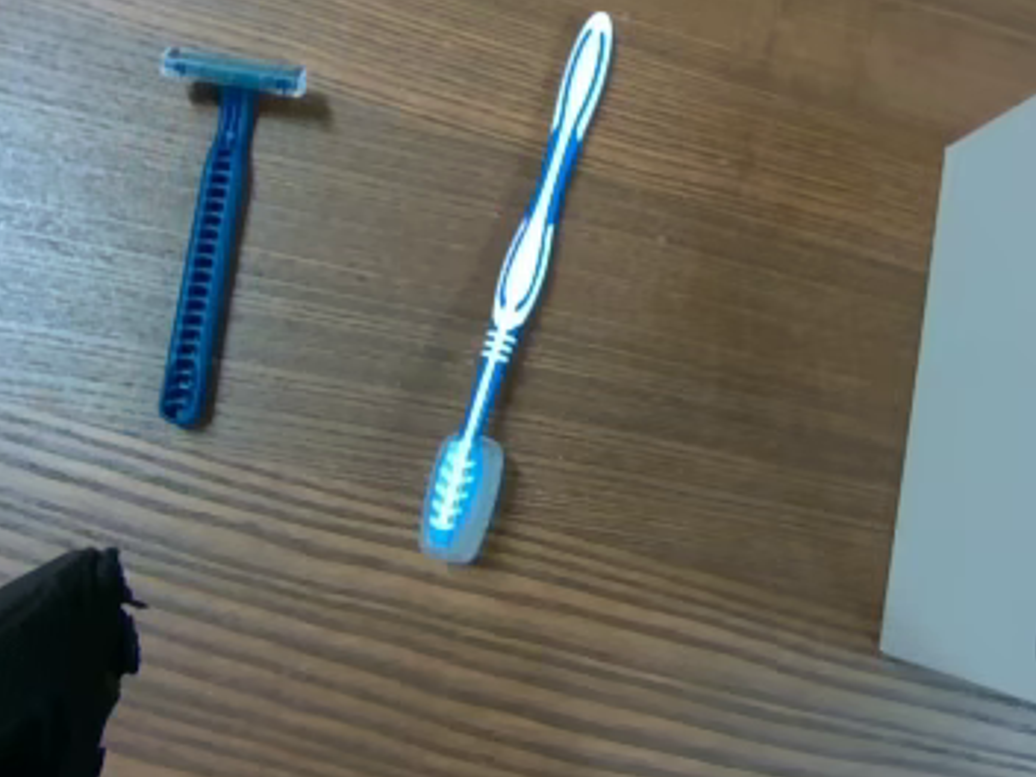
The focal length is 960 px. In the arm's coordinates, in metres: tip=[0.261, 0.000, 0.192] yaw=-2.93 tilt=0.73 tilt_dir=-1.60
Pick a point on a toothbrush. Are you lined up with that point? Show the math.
Toothbrush: pixel (466, 469)
Spot straight below the gripper: (449, 536)
Gap right in the image ~ 0.003 m
Gap up in the image ~ 0.019 m
Image right, in the arm's axes = (cos(yaw), sin(yaw)) = (cos(-2.93), sin(-2.93)) = (-0.978, -0.210)
Image up, in the arm's axes = (-sin(yaw), cos(yaw)) = (0.210, -0.978)
Move = gap right * image right + gap up * image up = 0.003 * (-0.978, -0.210) + 0.019 * (0.210, -0.978) = (0.001, -0.019) m
Goal = tip + move = (0.261, 0.000) + (0.001, -0.019) = (0.262, -0.019) m
Distance to move = sqrt(0.001**2 + (-0.019)**2) = 0.019 m
Lined up (within 0.02 m)? 0.019 < 0.02, so yes
